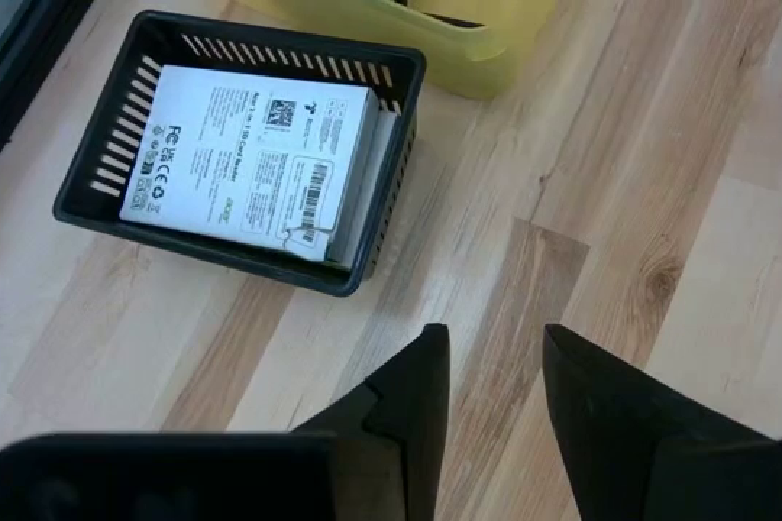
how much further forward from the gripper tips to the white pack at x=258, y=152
The white pack at x=258, y=152: 13.2 cm.

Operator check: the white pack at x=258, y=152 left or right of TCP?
Looks like left.

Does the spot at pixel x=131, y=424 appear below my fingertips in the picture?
Yes.

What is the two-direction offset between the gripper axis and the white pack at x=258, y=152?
It's 10.6 cm left and 3.0 cm up.

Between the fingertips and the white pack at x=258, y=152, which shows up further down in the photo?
In the photo, the fingertips appear further down.

